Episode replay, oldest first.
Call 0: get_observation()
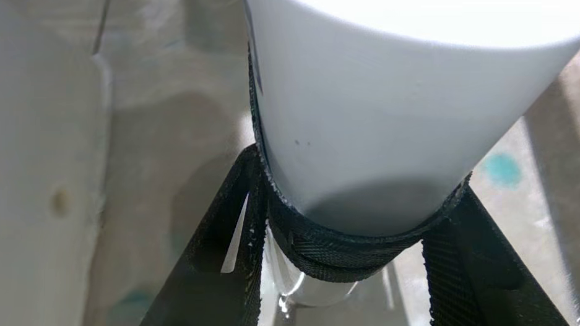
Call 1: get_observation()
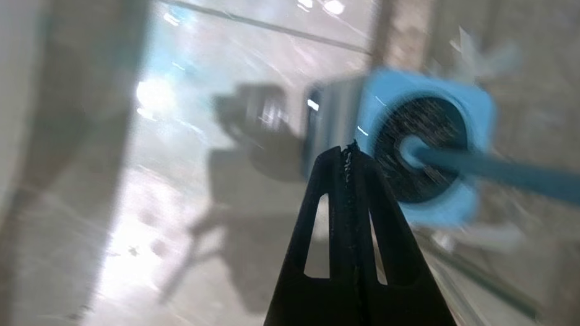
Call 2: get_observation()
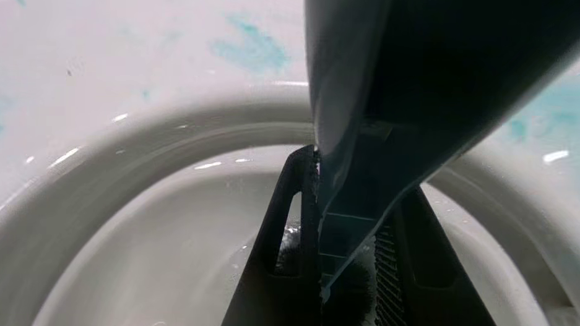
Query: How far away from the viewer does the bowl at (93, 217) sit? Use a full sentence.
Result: The camera's distance to the bowl at (93, 217) comes out to 19.0 centimeters.
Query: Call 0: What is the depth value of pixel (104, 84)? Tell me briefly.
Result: The depth at pixel (104, 84) is 30.4 centimeters.
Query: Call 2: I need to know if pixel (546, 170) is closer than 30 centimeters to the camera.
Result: yes
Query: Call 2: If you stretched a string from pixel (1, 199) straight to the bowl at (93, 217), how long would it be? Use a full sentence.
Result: The actual distance between pixel (1, 199) and the bowl at (93, 217) is close to 4.0 centimeters.
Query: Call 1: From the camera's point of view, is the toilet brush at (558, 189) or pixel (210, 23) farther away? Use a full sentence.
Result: Ranking pixel (210, 23) and the toilet brush at (558, 189) by depth, the farther comes out as pixel (210, 23).
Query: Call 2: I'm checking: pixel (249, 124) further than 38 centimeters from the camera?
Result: no
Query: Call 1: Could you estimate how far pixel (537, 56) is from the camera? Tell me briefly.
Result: From the lens, pixel (537, 56) is about 43.6 centimeters away.
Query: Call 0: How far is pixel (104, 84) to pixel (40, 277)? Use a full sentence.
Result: Taking depth into account, pixel (104, 84) and pixel (40, 277) are 15.2 centimeters apart.
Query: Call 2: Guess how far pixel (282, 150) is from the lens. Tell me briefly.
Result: The camera is separated from pixel (282, 150) by 19.2 centimeters.
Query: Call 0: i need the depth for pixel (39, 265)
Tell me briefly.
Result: The z-distance from the camera to pixel (39, 265) is 21.2 centimeters.
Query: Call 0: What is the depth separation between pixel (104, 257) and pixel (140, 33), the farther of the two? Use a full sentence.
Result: How much farther pixel (140, 33) is than pixel (104, 257) from the camera: 6.5 centimeters.
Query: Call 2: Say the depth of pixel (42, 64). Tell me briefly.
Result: The distance between the lens and pixel (42, 64) is 16.1 centimeters.
